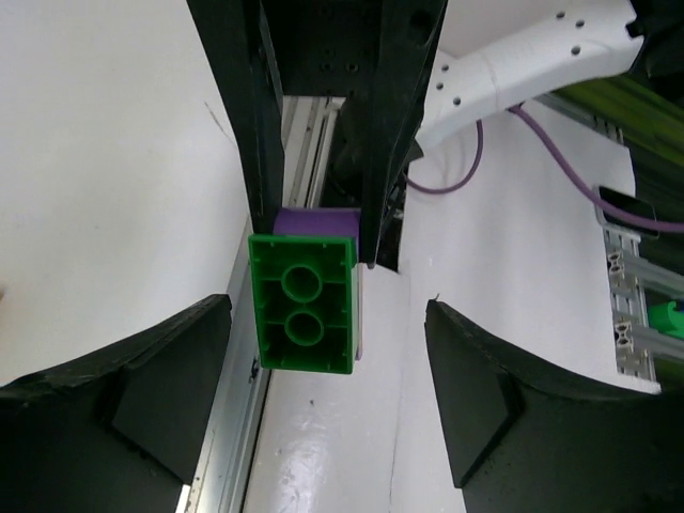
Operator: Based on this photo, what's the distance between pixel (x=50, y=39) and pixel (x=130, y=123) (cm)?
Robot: About 12.3 cm.
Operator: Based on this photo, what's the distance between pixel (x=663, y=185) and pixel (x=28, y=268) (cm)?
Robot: About 301.1 cm.
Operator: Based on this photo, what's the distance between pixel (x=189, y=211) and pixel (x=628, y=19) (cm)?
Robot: About 43.1 cm.
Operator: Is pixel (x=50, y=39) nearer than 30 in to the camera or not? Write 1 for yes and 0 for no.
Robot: 1
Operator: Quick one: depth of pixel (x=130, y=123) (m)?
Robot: About 0.451 m.
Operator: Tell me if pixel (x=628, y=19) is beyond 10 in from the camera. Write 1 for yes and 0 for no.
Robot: 1
